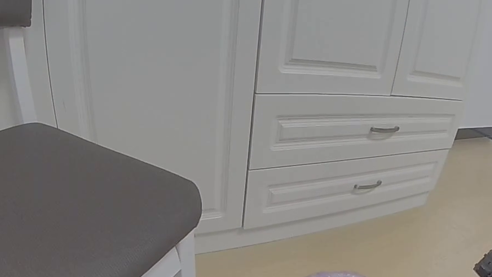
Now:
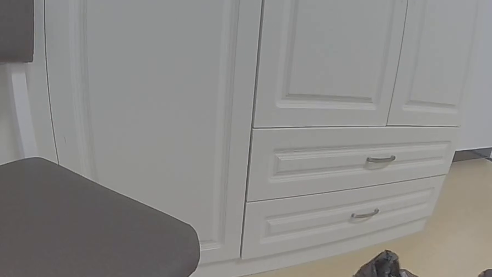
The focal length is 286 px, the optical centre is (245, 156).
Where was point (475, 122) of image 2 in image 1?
[478, 101]
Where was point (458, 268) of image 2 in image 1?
[461, 245]
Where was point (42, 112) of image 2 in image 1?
[40, 79]
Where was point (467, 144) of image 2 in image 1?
[470, 122]
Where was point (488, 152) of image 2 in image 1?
[491, 131]
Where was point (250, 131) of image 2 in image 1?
[253, 97]
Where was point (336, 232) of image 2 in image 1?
[339, 203]
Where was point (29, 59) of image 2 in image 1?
[27, 23]
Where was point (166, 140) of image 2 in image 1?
[167, 105]
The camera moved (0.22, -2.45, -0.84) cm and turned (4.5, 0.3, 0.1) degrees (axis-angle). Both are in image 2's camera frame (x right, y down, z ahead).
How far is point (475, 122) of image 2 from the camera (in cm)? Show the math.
Same point in image 1: (478, 101)
Lens distortion: too large to triangulate
Estimated depth ~ 176.4 cm
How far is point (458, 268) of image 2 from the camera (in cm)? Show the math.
Same point in image 1: (461, 245)
Lens distortion: too large to triangulate
Estimated depth ~ 82.3 cm
